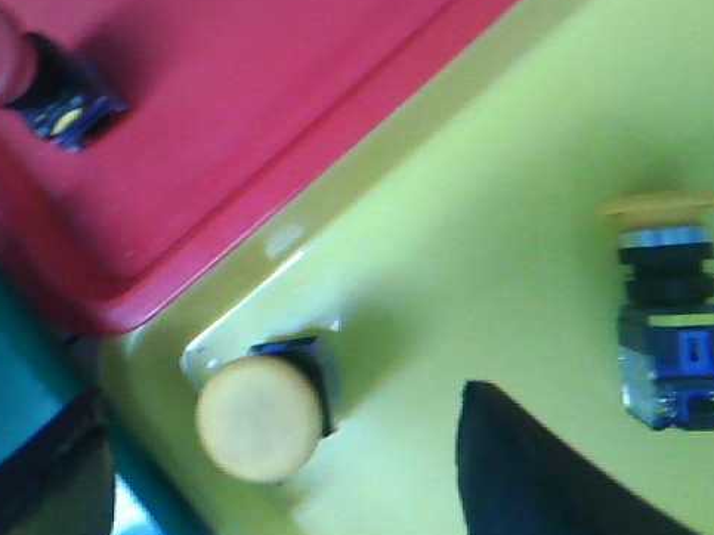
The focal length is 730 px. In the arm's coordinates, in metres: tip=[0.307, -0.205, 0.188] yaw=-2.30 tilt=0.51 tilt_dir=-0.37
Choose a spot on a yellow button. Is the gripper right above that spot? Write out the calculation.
Yellow button: at (259, 416)
Where the gripper would land: (384, 376)
Gap right in the image ≈ -0.032 m
Gap up in the image ≈ -0.007 m
Image right, in the arm's axes = (cos(yaw), sin(yaw)) = (cos(-2.30), sin(-2.30)) = (-0.666, -0.746)
Image up, in the arm's axes = (-sin(yaw), cos(yaw)) = (0.746, -0.666)
Move = gap right × image right + gap up × image up = -0.032 × (-0.666, -0.746) + (-0.007) × (0.746, -0.666) = (0.016, 0.029) m
Goal = tip + move = (0.307, -0.205) + (0.016, 0.029) = (0.323, -0.176) m
Length of the move = √(0.016² + 0.029²) = 0.033 m
Lined up (within 0.02 m)? 0.033 ≥ 0.02, so no
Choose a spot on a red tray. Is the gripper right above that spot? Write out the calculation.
Red tray: at (259, 33)
Where the gripper would land: (384, 376)
Gap right in the image ≈ -0.045 m
Gap up in the image ≈ 0.140 m
Image right, in the arm's axes = (cos(yaw), sin(yaw)) = (cos(-2.30), sin(-2.30)) = (-0.666, -0.746)
Image up, in the arm's axes = (-sin(yaw), cos(yaw)) = (0.746, -0.666)
Move = gap right × image right + gap up × image up = -0.045 × (-0.666, -0.746) + 0.140 × (0.746, -0.666) = (0.134, -0.060) m
Goal = tip + move = (0.307, -0.205) + (0.134, -0.060) = (0.441, -0.265) m
Length of the move = √(0.134² + (-0.060)²) = 0.147 m
Lined up (within 0.02 m)? 0.147 ≥ 0.02, so no
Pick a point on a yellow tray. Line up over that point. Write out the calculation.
Yellow tray: at (453, 247)
Where the gripper would land: (384, 376)
Gap right in the image ≈ 0.028 m
Gap up in the image ≈ 0.049 m
Image right, in the arm's axes = (cos(yaw), sin(yaw)) = (cos(-2.30), sin(-2.30)) = (-0.666, -0.746)
Image up, in the arm's axes = (-sin(yaw), cos(yaw)) = (0.746, -0.666)
Move = gap right × image right + gap up × image up = 0.028 × (-0.666, -0.746) + 0.049 × (0.746, -0.666) = (0.018, -0.054) m
Goal = tip + move = (0.307, -0.205) + (0.018, -0.054) = (0.325, -0.259) m
Length of the move = √(0.018² + (-0.054)²) = 0.057 m
Already lined up (within 0.02 m)? 0.057 ≥ 0.02, so no
